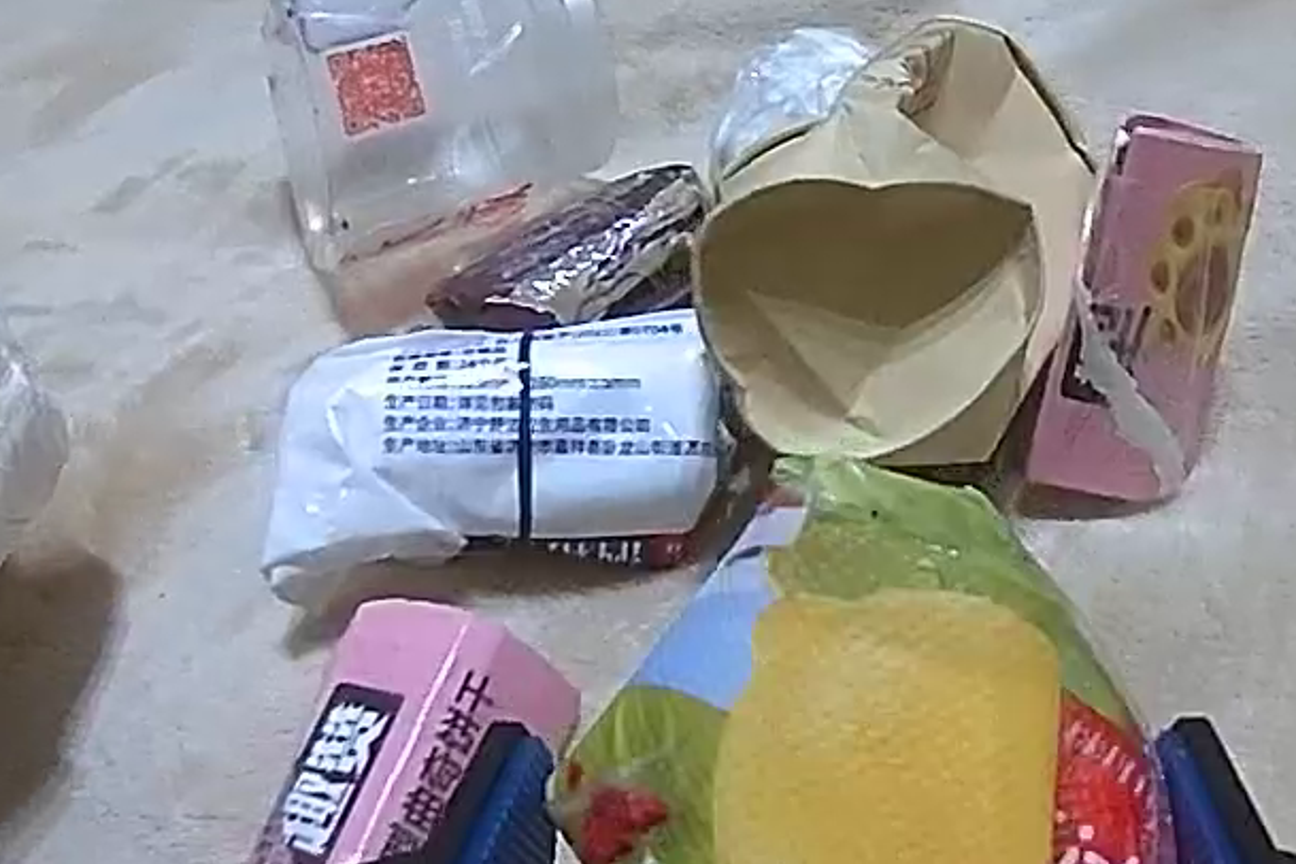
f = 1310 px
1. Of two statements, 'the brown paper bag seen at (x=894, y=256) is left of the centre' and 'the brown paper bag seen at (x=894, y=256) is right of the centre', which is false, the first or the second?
the first
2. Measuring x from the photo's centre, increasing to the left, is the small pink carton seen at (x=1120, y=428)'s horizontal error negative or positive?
negative
